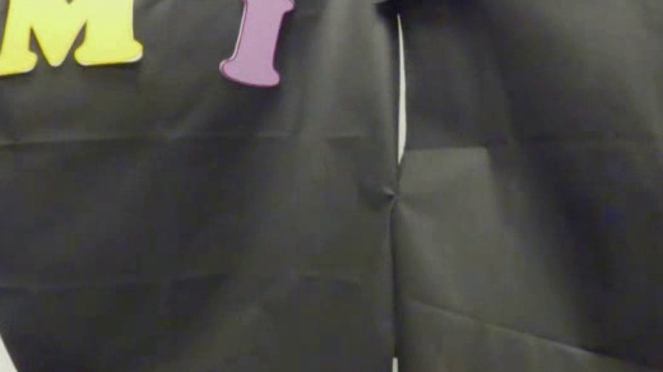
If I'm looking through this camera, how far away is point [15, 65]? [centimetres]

60.1

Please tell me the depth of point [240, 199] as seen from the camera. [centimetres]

85.4

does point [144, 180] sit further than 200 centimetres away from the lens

No

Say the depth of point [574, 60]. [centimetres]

48.1

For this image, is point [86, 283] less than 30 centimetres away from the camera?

No

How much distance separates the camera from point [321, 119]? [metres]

0.859

